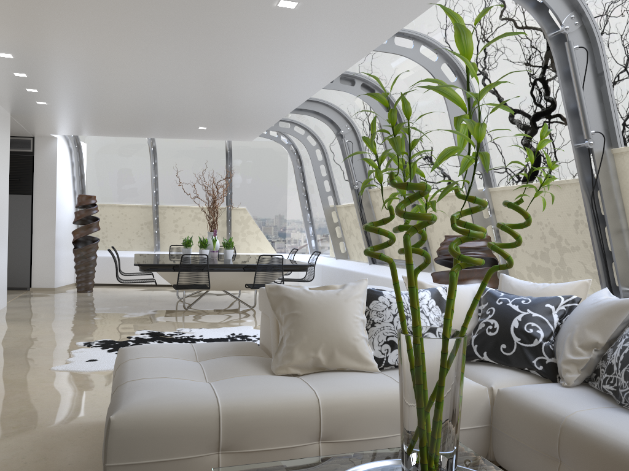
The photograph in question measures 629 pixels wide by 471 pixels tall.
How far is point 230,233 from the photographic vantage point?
39.1ft

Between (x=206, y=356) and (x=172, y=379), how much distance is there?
2.00 feet

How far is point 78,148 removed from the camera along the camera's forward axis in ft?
36.6

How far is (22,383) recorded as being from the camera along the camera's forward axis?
4221mm

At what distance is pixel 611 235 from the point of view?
4.24 meters

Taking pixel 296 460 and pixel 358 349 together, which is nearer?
pixel 296 460

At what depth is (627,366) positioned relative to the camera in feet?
7.93

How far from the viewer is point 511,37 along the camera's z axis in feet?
15.8

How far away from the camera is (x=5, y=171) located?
8.01 metres

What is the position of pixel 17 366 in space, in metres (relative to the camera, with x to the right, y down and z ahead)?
(-2.58, 1.14, 4.73)

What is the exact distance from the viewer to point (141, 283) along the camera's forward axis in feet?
37.3

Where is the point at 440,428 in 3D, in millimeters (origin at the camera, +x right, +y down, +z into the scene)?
(353, 540, 1522)

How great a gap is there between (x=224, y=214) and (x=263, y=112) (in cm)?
441

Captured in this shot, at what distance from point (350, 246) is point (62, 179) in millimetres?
5726

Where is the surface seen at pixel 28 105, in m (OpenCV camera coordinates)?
(-3.99, -1.81, 7.60)

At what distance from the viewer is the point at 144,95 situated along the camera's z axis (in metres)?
6.88

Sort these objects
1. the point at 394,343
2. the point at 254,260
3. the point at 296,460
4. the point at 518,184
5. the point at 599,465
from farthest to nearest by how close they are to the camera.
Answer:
the point at 254,260
the point at 518,184
the point at 394,343
the point at 599,465
the point at 296,460

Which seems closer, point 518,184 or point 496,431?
point 496,431

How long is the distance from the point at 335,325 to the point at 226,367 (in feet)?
2.07

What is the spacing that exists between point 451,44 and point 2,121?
246 inches

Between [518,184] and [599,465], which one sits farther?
[518,184]

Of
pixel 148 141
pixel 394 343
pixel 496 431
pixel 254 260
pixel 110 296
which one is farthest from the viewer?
pixel 148 141

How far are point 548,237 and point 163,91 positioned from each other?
4.66 meters
